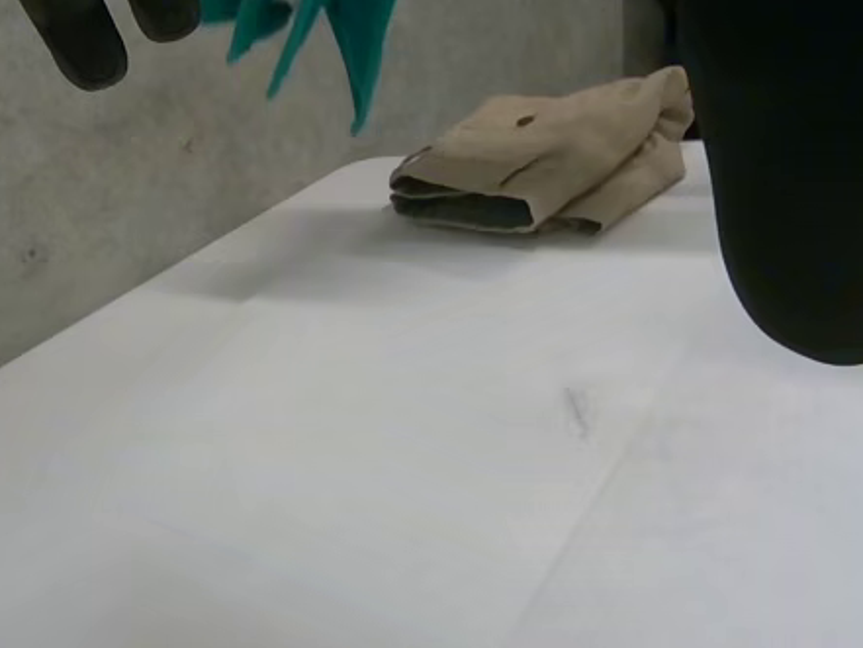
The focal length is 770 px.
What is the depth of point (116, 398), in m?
0.55
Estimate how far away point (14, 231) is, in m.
0.68
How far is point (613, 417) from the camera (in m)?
0.39
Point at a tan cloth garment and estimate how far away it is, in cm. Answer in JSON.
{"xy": [574, 161], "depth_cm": 60.2}
